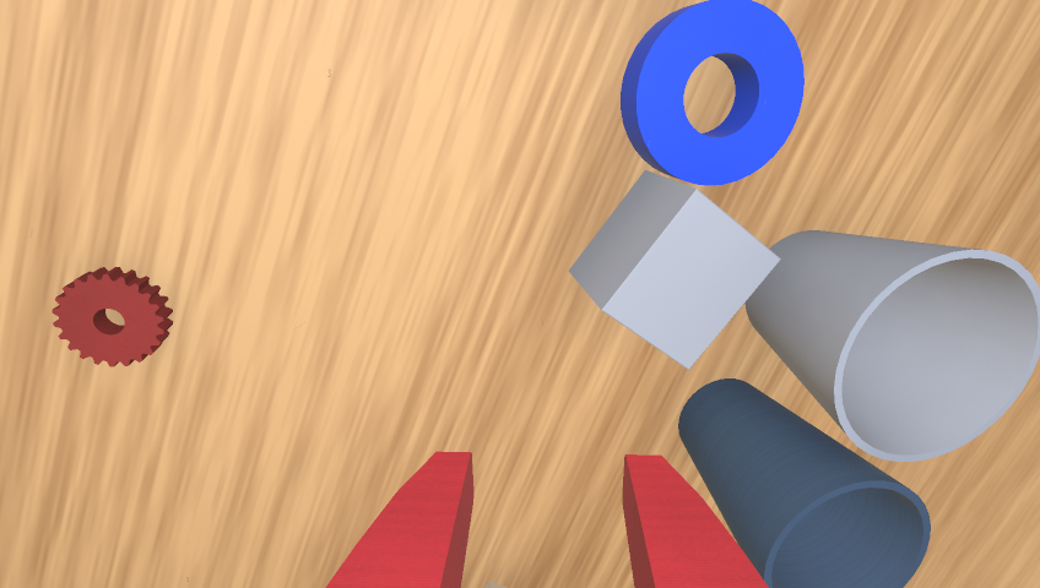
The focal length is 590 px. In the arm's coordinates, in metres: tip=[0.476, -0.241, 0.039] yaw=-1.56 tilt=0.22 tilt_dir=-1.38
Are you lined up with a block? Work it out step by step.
Block: pixel (672, 266)
Going straight down, the gripper lands at: (484, 291)
Error right in the picture ~ 0.065 m
Error up in the picture ~ 0.022 m
Picture right, in the arm's axes = (cos(yaw), sin(yaw)) = (cos(-1.56), sin(-1.56)) = (0.011, -1.000)
Picture up, in the arm's axes = (-sin(yaw), cos(yaw)) = (1.000, 0.011)
Move = error right * picture right + error up * picture up = 0.065 * (0.011, -1.000) + 0.022 * (1.000, 0.011) = (0.023, -0.065) m
New position = tip + move = (0.476, -0.241) + (0.023, -0.065) = (0.499, -0.306) m
Distance to move = sqrt(0.023**2 + (-0.065)**2) = 0.069 m
Lined up (within 0.02 m)? 0.069 >= 0.02, so no
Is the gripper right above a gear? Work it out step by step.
Gear: pixel (99, 330)
Going straight down, the gripper lands at: (484, 291)
Error right in the picture ~ -0.153 m
Error up in the picture ~ -0.002 m
Picture right, in the arm's axes = (cos(yaw), sin(yaw)) = (cos(-1.56), sin(-1.56)) = (0.011, -1.000)
Picture up, in the arm's axes = (-sin(yaw), cos(yaw)) = (1.000, 0.011)
Move = error right * picture right + error up * picture up = -0.153 * (0.011, -1.000) + (-0.002) * (1.000, 0.011) = (-0.004, 0.153) m
New position = tip + move = (0.476, -0.241) + (-0.004, 0.153) = (0.472, -0.088) m
Distance to move = sqrt((-0.004)**2 + 0.153**2) = 0.153 m
Lined up (within 0.02 m)? 0.153 >= 0.02, so no
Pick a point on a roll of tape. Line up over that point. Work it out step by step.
Roll of tape: pixel (757, 93)
Going straight down, the gripper lands at: (484, 291)
Error right in the picture ~ 0.111 m
Error up in the picture ~ 0.082 m
Picture right, in the arm's axes = (cos(yaw), sin(yaw)) = (cos(-1.56), sin(-1.56)) = (0.011, -1.000)
Picture up, in the arm's axes = (-sin(yaw), cos(yaw)) = (1.000, 0.011)
Move = error right * picture right + error up * picture up = 0.111 * (0.011, -1.000) + 0.082 * (1.000, 0.011) = (0.083, -0.110) m
New position = tip + move = (0.476, -0.241) + (0.083, -0.110) = (0.559, -0.351) m
Distance to move = sqrt(0.083**2 + (-0.110)**2) = 0.138 m
Lined up before moving (within 0.02 m)? 0.138 >= 0.02, so no
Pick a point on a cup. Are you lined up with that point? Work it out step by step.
Cup: pixel (791, 478)
Going straight down, the gripper lands at: (484, 291)
Error right in the picture ~ 0.104 m
Error up in the picture ~ -0.053 m
Picture right, in the arm's axes = (cos(yaw), sin(yaw)) = (cos(-1.56), sin(-1.56)) = (0.011, -1.000)
Picture up, in the arm's axes = (-sin(yaw), cos(yaw)) = (1.000, 0.011)
Move = error right * picture right + error up * picture up = 0.104 * (0.011, -1.000) + (-0.053) * (1.000, 0.011) = (-0.052, -0.105) m
New position = tip + move = (0.476, -0.241) + (-0.052, -0.105) = (0.424, -0.346) m
Distance to move = sqrt((-0.052)**2 + (-0.105)**2) = 0.117 m
Lined up (within 0.02 m)? 0.117 >= 0.02, so no
